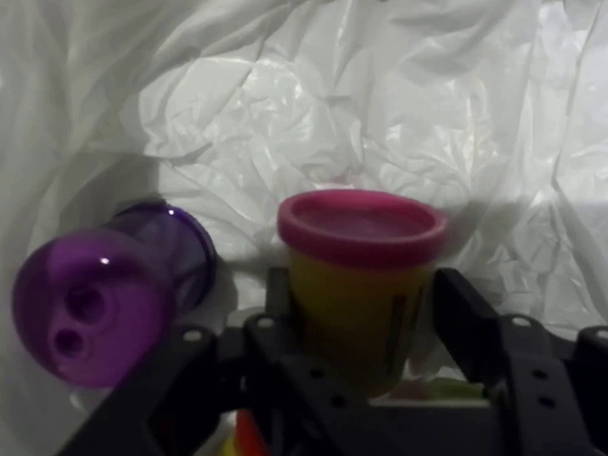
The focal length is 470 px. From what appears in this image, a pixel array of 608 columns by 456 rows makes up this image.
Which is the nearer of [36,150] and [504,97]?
[36,150]

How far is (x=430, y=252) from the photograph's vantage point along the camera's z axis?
138 mm

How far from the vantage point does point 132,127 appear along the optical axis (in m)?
0.163

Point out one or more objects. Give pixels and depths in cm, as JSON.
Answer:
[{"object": "purple toy", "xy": [119, 290], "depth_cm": 12.2}, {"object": "pink-lidded tub", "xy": [361, 281], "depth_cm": 13.5}]

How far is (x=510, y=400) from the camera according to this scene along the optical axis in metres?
0.091

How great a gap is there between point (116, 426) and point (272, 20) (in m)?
0.124

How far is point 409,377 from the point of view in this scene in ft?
0.588

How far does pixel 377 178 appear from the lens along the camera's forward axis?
0.539ft

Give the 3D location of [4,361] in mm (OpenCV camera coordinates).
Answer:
(-80, 36, 122)

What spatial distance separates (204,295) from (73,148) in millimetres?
69

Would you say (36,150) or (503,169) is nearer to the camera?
(36,150)

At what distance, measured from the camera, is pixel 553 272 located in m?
0.167

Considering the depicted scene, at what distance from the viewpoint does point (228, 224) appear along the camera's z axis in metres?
0.173

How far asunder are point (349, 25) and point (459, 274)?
89 millimetres

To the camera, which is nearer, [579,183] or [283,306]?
[283,306]

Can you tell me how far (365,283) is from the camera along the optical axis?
13.5 cm

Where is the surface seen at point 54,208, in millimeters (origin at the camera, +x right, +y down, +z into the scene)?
(-81, -6, 150)
